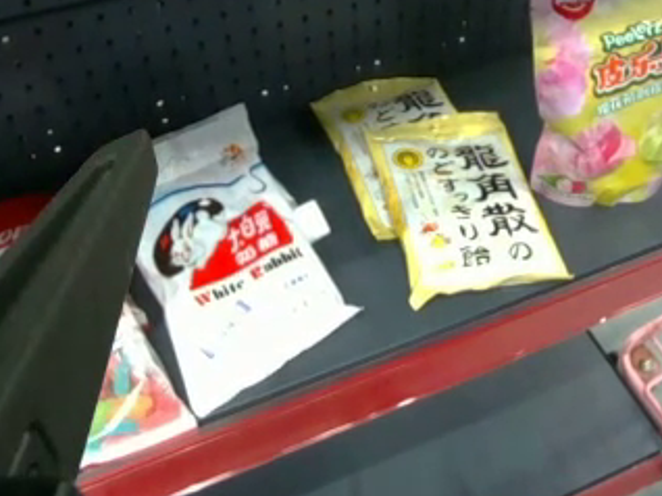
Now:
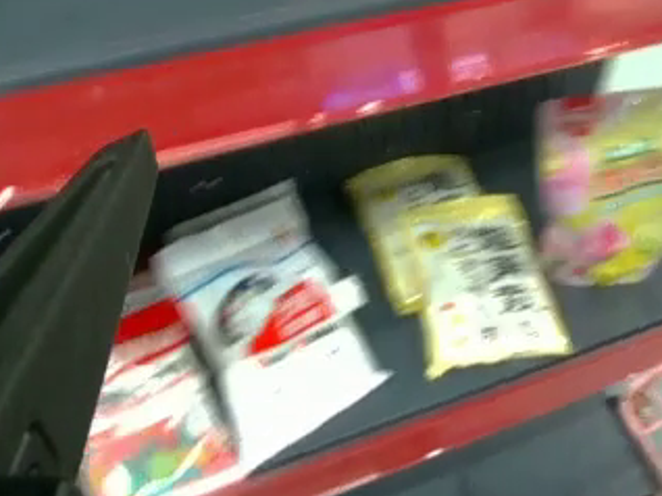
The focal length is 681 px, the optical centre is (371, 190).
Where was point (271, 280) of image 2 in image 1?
[221, 204]
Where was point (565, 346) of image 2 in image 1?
[564, 271]
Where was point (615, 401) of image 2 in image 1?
[614, 356]
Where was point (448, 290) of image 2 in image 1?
[429, 211]
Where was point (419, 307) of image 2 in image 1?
[397, 231]
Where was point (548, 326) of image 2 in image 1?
[544, 248]
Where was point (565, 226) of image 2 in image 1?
[560, 131]
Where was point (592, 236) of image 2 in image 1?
[591, 143]
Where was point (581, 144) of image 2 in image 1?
[577, 29]
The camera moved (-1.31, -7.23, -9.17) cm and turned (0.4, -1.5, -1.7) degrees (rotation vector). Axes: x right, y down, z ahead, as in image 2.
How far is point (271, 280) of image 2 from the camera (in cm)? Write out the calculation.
Same point in image 1: (221, 204)
Lens distortion: small
Without the rotation = (221, 204) rotated by (-0.4, 1.5, 1.7) degrees = (239, 204)
Shift in y = 204 - 280 = -76 px
Pixels from centre = 204 - 190 = 14 px
Depth = (focal length * move down - pixels from centre * move ahead) / shift = (681 * (-7.23) - 14 * (-9.17)) / (-76) = (-4923.63 - (-128.38)) / (-76) = -4795.25 / (-76) = 63.1 cm
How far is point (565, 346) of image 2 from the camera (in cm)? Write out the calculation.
Same point in image 1: (564, 271)
Lens distortion: small
Without the rotation = (564, 271) rotated by (-0.4, 1.5, 1.7) degrees = (581, 282)
Shift in y = 282 - 346 = -64 px
Pixels from centre = 282 - 190 = 92 px
Depth = (focal length * move down - pixels from centre * move ahead) / shift = (681 * (-7.23) - 92 * (-9.17)) / (-64) = (-4923.63 - (-843.64)) / (-64) = -4079.99 / (-64) = 63.7 cm
